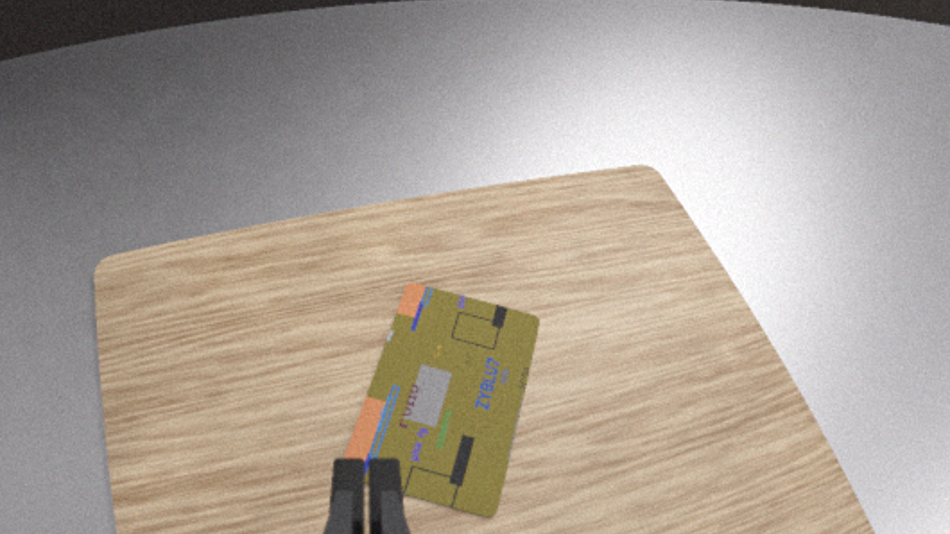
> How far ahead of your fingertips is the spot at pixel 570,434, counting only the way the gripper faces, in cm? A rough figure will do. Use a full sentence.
The forward distance from the fingertips along the gripper's axis to the spot at pixel 570,434 is 8 cm.
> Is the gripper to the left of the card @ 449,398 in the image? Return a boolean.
true
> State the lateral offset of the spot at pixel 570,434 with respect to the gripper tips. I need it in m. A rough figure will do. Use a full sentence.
To line the gripper up with the spot at pixel 570,434, it needs to move 0.07 m to the right.
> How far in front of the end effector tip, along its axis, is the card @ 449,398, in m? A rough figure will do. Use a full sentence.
Depth-wise, along the approach, the card @ 449,398 lies in front of the fingers by 0.09 m.
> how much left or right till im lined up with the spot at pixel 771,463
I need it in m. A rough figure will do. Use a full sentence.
The left-right offset of the spot at pixel 771,463 with respect to the end effector is 0.15 m to the right.
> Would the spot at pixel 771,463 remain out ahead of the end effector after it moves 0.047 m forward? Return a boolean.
true
